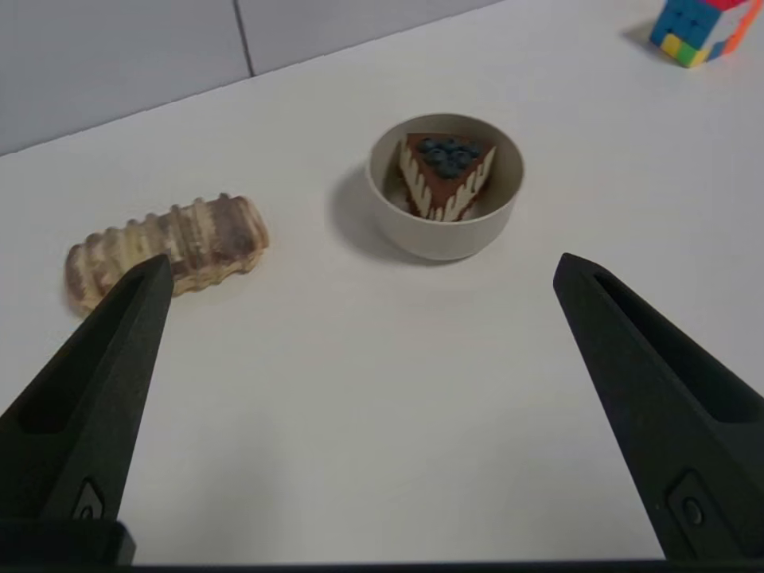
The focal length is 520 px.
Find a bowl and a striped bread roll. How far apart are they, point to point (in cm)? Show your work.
Bowl: at (435, 239), depth: about 36.3 cm
Striped bread roll: at (208, 235), depth: about 38.8 cm
Gap in the image plane: about 16.6 cm
Depth gap = 38.8 - 36.3 = 2.5 cm
Straight-line distance = sqrt(gap in the image plane^2 + depth gap^2) = sqrt(16.6^2 + 2.5^2) = 16.8 cm
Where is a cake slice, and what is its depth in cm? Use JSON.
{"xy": [446, 160], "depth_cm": 38.1}
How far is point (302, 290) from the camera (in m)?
0.400
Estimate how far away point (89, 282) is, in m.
0.380
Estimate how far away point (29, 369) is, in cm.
38.6
